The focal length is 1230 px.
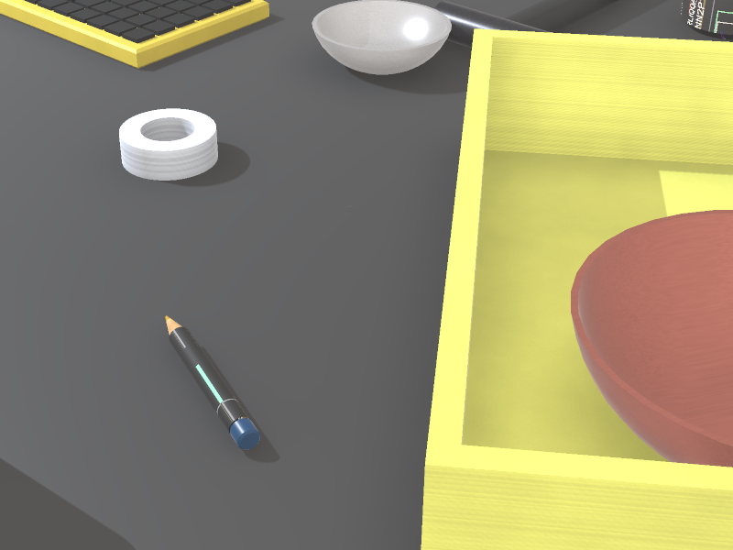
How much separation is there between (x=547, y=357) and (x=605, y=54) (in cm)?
21.8

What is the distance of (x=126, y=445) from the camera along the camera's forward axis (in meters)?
0.513

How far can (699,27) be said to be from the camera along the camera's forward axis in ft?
2.956

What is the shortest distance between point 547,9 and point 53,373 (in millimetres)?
487

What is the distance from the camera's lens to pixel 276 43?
88.5 cm

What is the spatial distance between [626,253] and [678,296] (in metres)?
0.036

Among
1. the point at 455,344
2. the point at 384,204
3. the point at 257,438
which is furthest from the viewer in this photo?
the point at 384,204

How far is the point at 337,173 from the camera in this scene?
2.356 ft

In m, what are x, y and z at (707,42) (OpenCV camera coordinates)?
(0.194, -0.132, 0.696)

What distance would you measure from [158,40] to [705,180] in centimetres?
38.4

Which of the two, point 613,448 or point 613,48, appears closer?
point 613,448

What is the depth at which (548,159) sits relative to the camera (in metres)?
0.730

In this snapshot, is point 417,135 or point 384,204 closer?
point 384,204

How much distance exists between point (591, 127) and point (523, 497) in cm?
37.4

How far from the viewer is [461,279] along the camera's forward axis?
0.485 m

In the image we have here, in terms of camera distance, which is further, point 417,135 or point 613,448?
point 417,135

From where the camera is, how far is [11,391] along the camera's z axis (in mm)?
543

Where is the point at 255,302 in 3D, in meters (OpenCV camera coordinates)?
(-0.055, 0.014, 0.604)

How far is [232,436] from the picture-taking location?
0.512m

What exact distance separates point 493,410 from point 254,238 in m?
0.187

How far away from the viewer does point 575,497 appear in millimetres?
393

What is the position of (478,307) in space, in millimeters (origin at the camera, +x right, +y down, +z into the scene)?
(55, 16, 597)

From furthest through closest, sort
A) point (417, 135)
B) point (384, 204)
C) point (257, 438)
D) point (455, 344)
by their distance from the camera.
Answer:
point (417, 135), point (384, 204), point (257, 438), point (455, 344)
